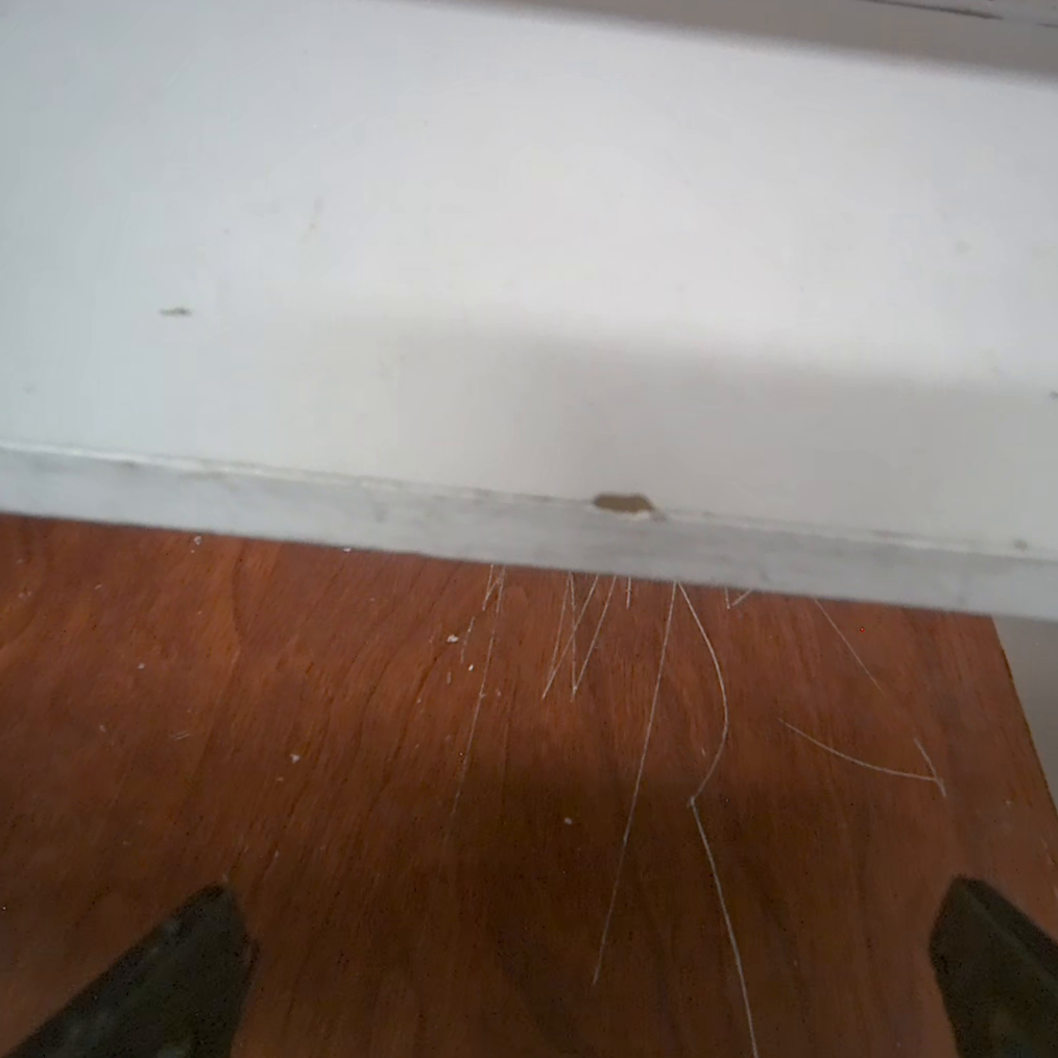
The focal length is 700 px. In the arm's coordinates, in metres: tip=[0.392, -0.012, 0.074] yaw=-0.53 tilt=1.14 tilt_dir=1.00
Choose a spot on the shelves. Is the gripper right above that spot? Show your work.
Shelves: pixel (497, 271)
Spot straight below the gripper: (575, 1000)
Gap right in the picture ≈ -0.020 m
Gap up in the picture ≈ 0.058 m
Picture right, in the arm's axes = (cos(yaw), sin(yaw)) = (cos(-0.53), sin(-0.53)) = (0.863, -0.506)
Picture up, in the arm's axes = (-sin(yaw), cos(yaw)) = (0.506, 0.863)
Move = gap right × picture right + gap up × picture up = -0.020 × (0.863, -0.506) + 0.058 × (0.506, 0.863) = (0.012, 0.060) m
Target = tip + move = (0.392, -0.012) + (0.012, 0.060) = (0.404, 0.048) m
Length of the move = √(0.012² + 0.060²) = 0.061 m
Lined up (within 0.02 m)? 0.061 ≥ 0.02, so no
